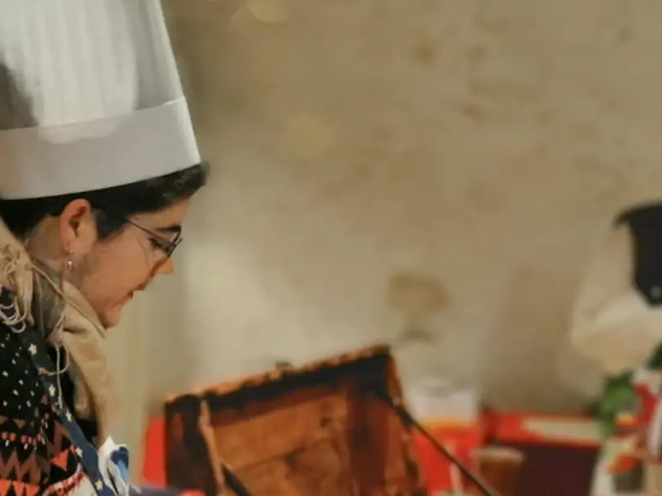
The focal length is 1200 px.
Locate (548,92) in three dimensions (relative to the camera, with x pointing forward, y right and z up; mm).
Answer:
(1867, 338, 241)

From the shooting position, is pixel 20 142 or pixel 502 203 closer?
pixel 20 142

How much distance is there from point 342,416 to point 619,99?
0.65 m

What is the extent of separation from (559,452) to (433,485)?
21cm

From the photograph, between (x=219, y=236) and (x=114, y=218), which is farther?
(x=219, y=236)

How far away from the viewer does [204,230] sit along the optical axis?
178cm

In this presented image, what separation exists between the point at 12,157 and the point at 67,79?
0.09m

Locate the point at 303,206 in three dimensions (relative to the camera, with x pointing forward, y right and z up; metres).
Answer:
(1.84, -0.04, 0.06)

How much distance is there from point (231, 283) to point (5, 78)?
71 cm

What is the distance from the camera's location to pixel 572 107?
6.13 ft

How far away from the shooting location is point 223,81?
1.80 meters

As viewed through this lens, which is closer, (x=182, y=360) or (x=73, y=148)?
(x=73, y=148)

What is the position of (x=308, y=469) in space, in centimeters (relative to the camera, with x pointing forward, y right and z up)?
(166, -3, -30)

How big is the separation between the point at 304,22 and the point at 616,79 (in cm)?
49

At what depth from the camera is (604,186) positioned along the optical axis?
1.86 metres

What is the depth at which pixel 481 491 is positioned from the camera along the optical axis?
1782 mm

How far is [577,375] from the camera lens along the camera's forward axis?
1876 millimetres

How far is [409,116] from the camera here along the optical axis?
6.10 feet

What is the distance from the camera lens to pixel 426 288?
187cm

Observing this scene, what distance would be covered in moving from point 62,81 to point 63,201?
12cm

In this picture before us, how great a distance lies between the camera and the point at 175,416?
5.22ft
